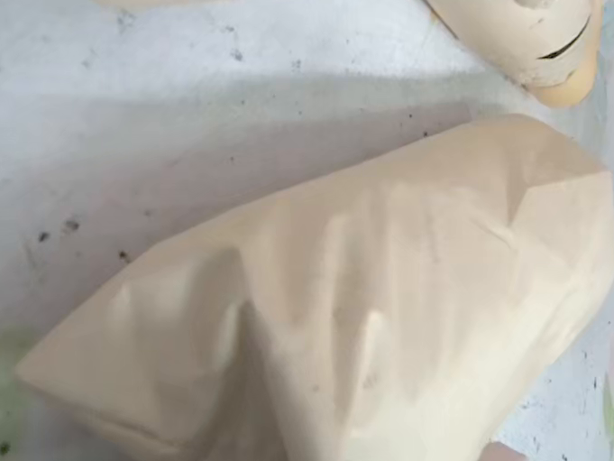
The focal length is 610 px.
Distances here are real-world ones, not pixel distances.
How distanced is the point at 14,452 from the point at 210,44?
0.073 metres

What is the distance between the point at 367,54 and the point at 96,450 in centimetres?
10.8

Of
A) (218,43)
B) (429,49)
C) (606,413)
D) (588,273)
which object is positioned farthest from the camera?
(606,413)

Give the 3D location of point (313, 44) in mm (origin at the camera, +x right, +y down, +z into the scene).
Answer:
(2, -42, 143)

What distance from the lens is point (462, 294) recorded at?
0.117 m

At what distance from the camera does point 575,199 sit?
165 mm

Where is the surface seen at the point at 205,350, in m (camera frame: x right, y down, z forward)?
(-0.014, 0.016, 0.091)

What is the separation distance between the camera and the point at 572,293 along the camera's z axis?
0.154m

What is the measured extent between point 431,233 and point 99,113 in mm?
64

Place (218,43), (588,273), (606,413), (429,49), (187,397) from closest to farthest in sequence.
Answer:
1. (187,397)
2. (218,43)
3. (588,273)
4. (429,49)
5. (606,413)

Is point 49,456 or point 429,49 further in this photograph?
point 429,49

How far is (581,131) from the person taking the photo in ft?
1.040

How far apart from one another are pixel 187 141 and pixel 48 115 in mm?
27

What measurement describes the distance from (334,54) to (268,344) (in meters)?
0.084

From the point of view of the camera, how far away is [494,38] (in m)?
0.177

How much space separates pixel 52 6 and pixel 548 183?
124 millimetres

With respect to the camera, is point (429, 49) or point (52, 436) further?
point (429, 49)

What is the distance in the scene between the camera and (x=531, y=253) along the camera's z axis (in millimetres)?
139

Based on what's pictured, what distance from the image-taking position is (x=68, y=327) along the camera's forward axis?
9.0 cm

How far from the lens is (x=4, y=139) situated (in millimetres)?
91

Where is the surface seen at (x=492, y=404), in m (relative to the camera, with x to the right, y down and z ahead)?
(0.037, 0.032, 0.121)

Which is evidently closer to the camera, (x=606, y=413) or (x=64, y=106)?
(x=64, y=106)

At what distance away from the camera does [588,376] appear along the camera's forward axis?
330mm
